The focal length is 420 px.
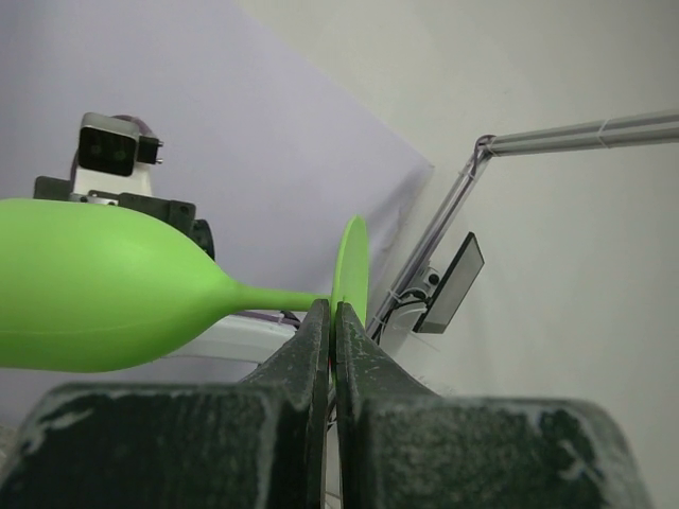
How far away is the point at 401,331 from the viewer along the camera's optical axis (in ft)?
3.562

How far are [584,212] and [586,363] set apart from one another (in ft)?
1.650

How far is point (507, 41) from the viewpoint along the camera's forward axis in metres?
1.030

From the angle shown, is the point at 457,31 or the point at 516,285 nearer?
the point at 457,31

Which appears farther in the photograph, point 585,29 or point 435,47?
point 585,29

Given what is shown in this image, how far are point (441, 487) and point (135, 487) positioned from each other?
0.071ft

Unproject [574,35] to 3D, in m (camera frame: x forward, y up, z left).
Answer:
(1.092, 0.590, -0.628)

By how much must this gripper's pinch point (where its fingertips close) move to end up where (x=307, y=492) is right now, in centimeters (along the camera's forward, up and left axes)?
(-8.7, -1.7, 0.6)

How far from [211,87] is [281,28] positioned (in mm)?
201

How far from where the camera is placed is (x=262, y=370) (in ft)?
0.279

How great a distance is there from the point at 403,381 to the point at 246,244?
0.806 m

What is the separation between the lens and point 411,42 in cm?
94.9

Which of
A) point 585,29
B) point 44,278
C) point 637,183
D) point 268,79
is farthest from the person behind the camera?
point 637,183

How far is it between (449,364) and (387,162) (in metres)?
0.587

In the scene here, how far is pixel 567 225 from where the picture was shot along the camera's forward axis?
1.213 metres

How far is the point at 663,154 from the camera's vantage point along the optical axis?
1.293 meters

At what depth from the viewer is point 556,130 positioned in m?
0.661

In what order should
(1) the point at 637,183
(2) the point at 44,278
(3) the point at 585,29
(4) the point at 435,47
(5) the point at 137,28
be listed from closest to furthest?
1. (2) the point at 44,278
2. (5) the point at 137,28
3. (4) the point at 435,47
4. (3) the point at 585,29
5. (1) the point at 637,183

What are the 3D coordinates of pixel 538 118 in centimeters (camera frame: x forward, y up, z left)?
(110.7, 37.4, -53.7)

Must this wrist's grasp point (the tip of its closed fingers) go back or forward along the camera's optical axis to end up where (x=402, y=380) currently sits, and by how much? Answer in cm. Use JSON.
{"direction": "back", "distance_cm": 7.0}

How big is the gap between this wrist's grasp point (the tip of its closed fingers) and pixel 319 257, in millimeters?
778

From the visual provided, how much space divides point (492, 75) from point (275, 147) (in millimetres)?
596

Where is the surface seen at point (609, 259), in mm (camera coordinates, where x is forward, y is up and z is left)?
(1298, -6, -855)

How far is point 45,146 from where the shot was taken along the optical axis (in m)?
0.707

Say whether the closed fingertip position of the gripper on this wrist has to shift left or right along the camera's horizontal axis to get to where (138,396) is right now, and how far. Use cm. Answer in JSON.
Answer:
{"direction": "left", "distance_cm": 1.8}

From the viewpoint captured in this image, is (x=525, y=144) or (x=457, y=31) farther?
(x=457, y=31)

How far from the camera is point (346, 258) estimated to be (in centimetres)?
15.7
